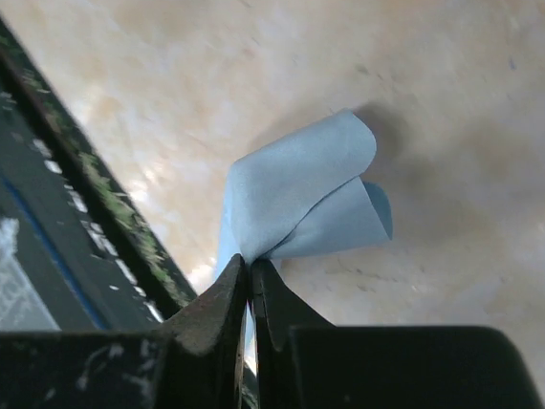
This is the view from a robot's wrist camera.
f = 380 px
Q: The spot at pixel x=9, y=56 is less than 400 mm from camera, true? Answer in JSON.
A: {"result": true}
Q: How far off is the spot at pixel x=505, y=118 from whoever took this picture (millimeters)? Answer in JSON.
A: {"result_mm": 126}
Q: What's the z-distance of the spot at pixel x=119, y=82 from the camera (millimeters)? Answer in JSON.
A: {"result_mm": 207}
Q: Camera-to-spot at pixel x=487, y=117 range (millimeters)? Answer in JSON.
A: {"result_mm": 129}
Q: Say the depth of the spot at pixel x=72, y=179. Give it in millimeters. Answer in JSON.
A: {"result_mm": 259}
Q: Report the point-to-point distance between the spot at pixel x=9, y=56 and the spot at pixel x=72, y=179. Give it in millimeters. Answer in JSON.
A: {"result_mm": 100}
